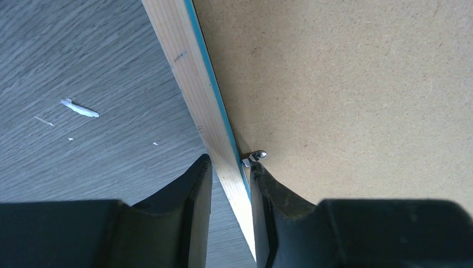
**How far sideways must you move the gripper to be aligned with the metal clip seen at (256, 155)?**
17 mm right.

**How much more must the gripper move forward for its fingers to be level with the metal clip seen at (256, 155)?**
Around 9 mm.

